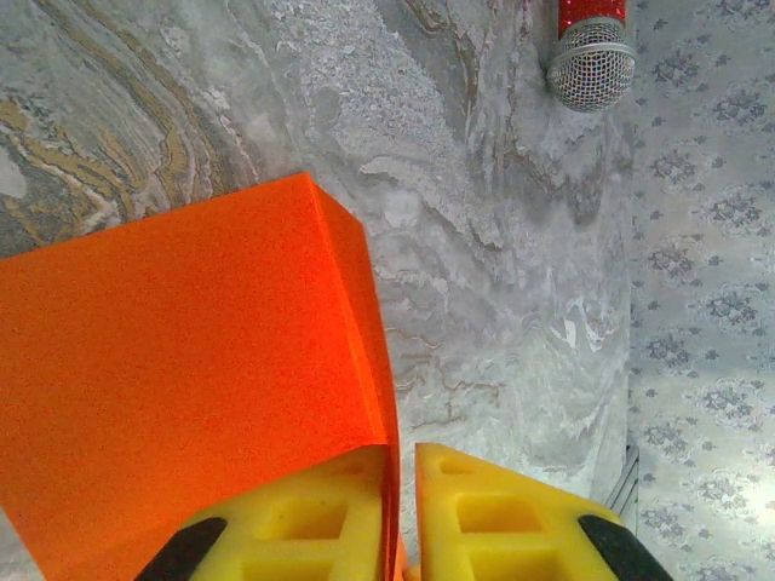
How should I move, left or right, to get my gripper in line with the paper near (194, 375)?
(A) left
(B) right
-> A
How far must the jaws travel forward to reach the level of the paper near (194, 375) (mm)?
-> 17 mm
